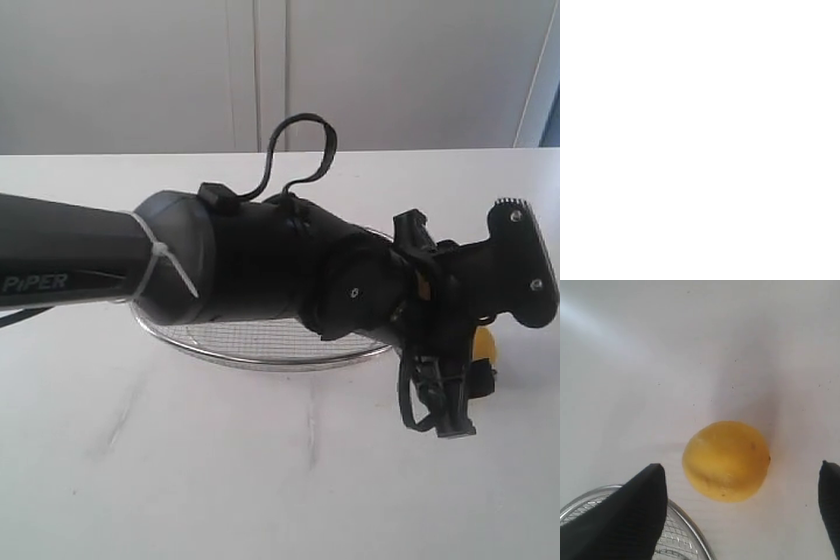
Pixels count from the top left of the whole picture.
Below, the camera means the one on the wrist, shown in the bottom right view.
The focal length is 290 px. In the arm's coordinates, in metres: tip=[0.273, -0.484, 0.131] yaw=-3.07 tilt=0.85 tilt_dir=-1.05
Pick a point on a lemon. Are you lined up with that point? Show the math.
Lemon: at (726, 461)
Spot straight below the gripper: (804, 501)
Gap right in the picture ≈ -0.033 m
Gap up in the picture ≈ 0.020 m
Picture right, in the arm's axes = (cos(yaw), sin(yaw)) = (cos(-3.07), sin(-3.07)) = (-0.997, -0.072)
Picture up, in the arm's axes = (-sin(yaw), cos(yaw)) = (0.072, -0.997)
Move = gap right × picture right + gap up × picture up = -0.033 × (-0.997, -0.072) + 0.020 × (0.072, -0.997) = (0.034, -0.018) m
Goal = tip + move = (0.273, -0.484) + (0.034, -0.018) = (0.307, -0.502) m
Distance to move = √(0.034² + (-0.018)²) = 0.038 m
Lined up (within 0.02 m)? 0.038 ≥ 0.02, so no
